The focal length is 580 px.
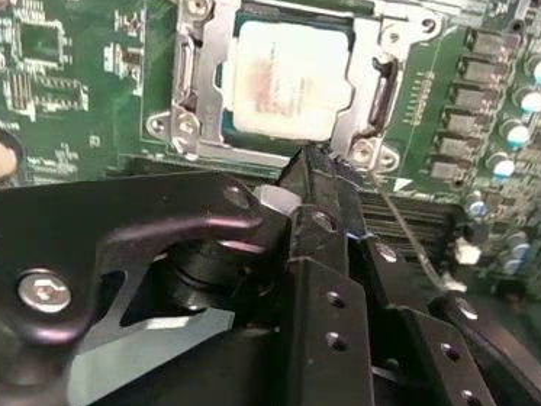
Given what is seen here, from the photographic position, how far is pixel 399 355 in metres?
0.10

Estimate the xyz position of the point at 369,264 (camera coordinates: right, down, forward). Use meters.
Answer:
(0.020, 0.013, 0.118)

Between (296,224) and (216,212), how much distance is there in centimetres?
2.2

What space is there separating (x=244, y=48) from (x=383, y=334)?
0.434ft

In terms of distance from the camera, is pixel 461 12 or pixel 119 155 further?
pixel 119 155

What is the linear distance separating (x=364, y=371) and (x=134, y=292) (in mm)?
42

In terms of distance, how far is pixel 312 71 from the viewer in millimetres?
208

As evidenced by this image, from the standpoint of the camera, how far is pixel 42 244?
0.08 metres

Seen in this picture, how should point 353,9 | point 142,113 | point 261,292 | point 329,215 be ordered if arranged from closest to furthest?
1. point 261,292
2. point 329,215
3. point 353,9
4. point 142,113

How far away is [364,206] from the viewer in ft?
0.80

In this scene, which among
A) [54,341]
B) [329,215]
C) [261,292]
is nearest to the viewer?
[54,341]

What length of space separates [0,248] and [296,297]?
0.04 meters

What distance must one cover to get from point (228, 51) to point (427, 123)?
8.2cm

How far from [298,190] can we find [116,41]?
0.11 meters

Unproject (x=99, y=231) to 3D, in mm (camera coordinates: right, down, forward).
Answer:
(-25, 4, 84)

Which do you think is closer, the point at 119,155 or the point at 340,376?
the point at 340,376

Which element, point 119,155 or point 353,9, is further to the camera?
point 119,155

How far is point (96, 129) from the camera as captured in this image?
23.3 centimetres

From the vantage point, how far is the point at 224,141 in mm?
228

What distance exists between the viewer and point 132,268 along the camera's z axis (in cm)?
9.3

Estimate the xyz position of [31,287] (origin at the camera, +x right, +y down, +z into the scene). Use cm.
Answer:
(-2.8, 1.0, 6.9)

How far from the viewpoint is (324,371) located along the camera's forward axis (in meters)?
0.07

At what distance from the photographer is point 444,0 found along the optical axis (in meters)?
0.20
